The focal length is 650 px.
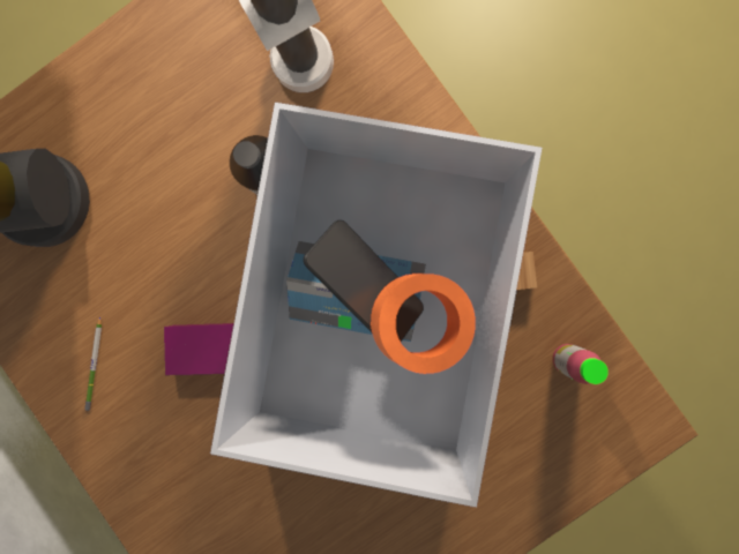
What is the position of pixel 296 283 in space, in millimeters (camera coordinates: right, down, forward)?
(-93, 8, 832)

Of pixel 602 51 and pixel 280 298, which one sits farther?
pixel 602 51

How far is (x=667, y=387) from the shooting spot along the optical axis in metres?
1.713

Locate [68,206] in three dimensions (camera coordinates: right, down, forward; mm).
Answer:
(-425, -100, 923)

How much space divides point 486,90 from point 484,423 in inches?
48.41

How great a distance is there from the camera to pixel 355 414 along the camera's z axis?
37.02 inches

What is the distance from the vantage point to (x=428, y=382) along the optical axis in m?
0.935

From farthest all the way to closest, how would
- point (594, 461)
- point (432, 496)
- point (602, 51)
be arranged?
point (602, 51)
point (594, 461)
point (432, 496)

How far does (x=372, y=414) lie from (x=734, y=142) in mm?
1344

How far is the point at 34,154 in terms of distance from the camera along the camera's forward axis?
2.783ft

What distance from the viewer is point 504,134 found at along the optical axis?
5.721 ft

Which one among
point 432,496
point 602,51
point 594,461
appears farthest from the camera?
point 602,51

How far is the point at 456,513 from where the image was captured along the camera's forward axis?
93.4 cm

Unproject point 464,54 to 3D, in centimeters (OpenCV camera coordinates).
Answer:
(25.5, -59.6, 175.2)

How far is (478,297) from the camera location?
93.3 centimetres

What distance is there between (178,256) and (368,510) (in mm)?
461

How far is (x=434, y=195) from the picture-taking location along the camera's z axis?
0.938m

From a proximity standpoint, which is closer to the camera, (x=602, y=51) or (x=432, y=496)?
(x=432, y=496)

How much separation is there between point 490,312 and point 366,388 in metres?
0.219

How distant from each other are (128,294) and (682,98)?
4.877 ft

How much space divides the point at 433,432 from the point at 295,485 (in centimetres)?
21.5

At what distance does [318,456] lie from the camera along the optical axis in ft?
2.547

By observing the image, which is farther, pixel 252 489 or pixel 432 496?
pixel 252 489
